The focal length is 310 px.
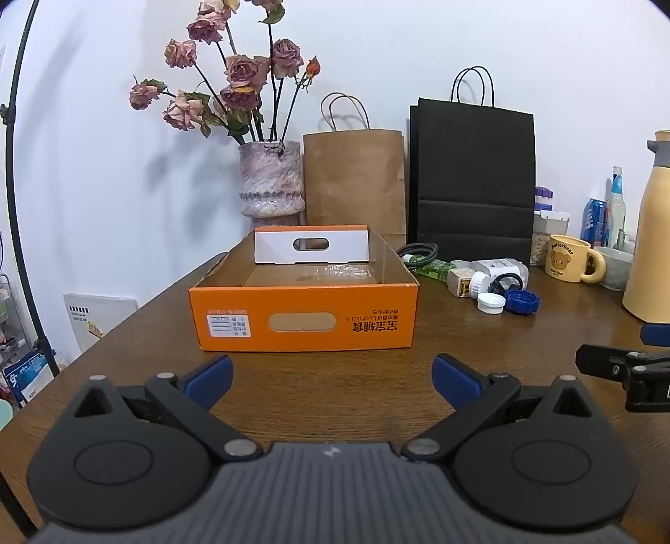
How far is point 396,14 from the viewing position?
537mm

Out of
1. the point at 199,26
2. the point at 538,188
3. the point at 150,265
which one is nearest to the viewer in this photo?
the point at 199,26

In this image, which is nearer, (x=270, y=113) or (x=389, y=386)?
(x=389, y=386)

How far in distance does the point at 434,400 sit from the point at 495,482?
218 mm

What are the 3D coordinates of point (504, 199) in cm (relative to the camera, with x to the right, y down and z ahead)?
(34.6, -16.1, 55.2)

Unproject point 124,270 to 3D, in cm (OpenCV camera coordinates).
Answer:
(-65.5, -2.6, 82.8)

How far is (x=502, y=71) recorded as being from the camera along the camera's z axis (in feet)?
1.827

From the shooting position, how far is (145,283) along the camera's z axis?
83.3 centimetres

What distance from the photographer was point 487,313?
39.6 centimetres

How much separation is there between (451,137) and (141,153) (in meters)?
0.789

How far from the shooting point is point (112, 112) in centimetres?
66.7

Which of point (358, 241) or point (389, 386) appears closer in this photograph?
point (389, 386)

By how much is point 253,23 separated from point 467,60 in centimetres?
53.1

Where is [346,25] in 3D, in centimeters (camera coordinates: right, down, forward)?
(3.0, -59.9, 56.0)

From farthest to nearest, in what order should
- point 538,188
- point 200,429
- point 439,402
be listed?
point 538,188 → point 439,402 → point 200,429

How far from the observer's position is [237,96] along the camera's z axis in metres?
0.455

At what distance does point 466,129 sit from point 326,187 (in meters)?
0.315

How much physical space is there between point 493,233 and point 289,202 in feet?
1.371

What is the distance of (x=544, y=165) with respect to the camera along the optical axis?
0.620 meters

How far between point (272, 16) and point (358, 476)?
555 mm

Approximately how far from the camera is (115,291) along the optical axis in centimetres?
85.6

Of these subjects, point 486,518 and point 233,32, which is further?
point 233,32

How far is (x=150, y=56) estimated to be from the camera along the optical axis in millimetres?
606
